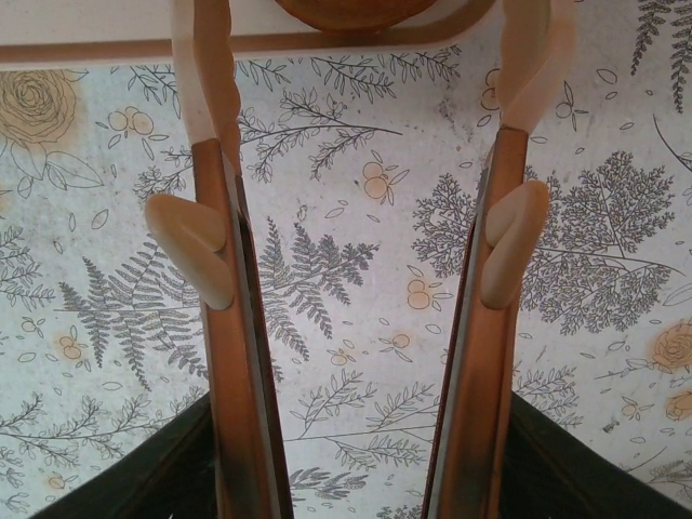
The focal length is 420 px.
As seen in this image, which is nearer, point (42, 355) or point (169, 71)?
point (169, 71)

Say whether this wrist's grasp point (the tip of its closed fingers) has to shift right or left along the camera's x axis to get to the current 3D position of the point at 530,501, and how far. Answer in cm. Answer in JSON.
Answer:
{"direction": "right", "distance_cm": 3.1}

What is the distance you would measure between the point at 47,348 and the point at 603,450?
0.31 metres

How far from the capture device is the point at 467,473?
0.07 metres

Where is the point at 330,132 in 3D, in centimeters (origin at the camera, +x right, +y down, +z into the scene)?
(-0.7, -5.6, 18.0)

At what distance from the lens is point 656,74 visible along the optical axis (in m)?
0.17

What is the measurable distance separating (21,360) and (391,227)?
8.05 inches

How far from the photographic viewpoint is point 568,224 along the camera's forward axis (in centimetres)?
19.5

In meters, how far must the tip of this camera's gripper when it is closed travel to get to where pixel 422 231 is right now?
0.12

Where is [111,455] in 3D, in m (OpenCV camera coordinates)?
(-0.136, 0.111, 0.240)

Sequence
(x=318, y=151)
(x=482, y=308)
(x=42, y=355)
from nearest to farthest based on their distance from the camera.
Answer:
(x=482, y=308) → (x=318, y=151) → (x=42, y=355)

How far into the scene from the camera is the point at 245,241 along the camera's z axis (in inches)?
3.38

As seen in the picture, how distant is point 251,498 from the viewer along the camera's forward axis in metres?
0.07

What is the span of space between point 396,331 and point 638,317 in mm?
123

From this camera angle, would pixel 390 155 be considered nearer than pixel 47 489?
Yes

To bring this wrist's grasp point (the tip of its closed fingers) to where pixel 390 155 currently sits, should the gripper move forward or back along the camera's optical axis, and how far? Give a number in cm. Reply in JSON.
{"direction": "forward", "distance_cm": 8.8}

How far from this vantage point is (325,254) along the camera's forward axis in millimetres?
199

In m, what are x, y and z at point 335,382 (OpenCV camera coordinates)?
(-0.006, 0.063, 0.223)

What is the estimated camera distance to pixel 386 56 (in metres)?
0.17

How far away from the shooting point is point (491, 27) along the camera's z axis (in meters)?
0.16

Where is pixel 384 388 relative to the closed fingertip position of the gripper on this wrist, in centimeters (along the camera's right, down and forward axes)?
(1.8, 3.5, 12.9)

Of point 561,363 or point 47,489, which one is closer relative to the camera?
point 561,363

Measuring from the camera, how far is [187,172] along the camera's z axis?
0.19m

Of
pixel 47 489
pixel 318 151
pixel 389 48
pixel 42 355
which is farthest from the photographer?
pixel 47 489

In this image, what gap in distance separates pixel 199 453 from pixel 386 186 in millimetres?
137

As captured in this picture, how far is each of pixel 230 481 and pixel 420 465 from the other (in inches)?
7.79
